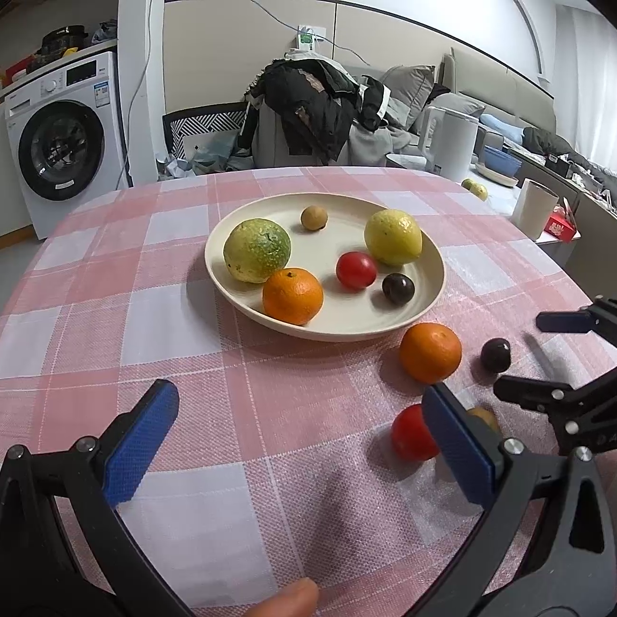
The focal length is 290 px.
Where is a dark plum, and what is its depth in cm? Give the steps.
Pixel: (398, 289)
Edges: (386, 276), (410, 300)
Size in pixels = sqrt((410 - 386)^2 + (300 - 276)^2) = 34 px
Physical size ≈ 2.5 cm
Depth = focal length * physical size / size in pixels = 290 * 2.5 / 34 = 21.3 cm
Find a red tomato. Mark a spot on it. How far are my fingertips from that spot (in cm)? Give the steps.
Where the fingertips would meet: at (299, 373), depth ≈ 13.1 cm
Red tomato: at (355, 270), depth ≈ 21.0 cm
Forward = object depth - fingertip depth = 21.0 - 13.1 = 7.9 cm
Right of the fingertips ≈ 4.1 cm
Down from the fingertips ≈ -5.5 cm
Straight-line distance = sqrt(forward^2 + right^2 + down^2) = sqrt(7.9^2 + 4.1^2 + (-5.5)^2) = 10.5 cm
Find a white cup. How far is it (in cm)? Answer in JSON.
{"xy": [535, 209], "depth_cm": 48.8}
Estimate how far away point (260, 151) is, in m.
1.28
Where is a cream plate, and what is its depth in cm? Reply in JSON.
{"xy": [427, 285], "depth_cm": 22.3}
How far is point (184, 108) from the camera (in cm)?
136.4
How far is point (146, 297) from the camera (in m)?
0.21
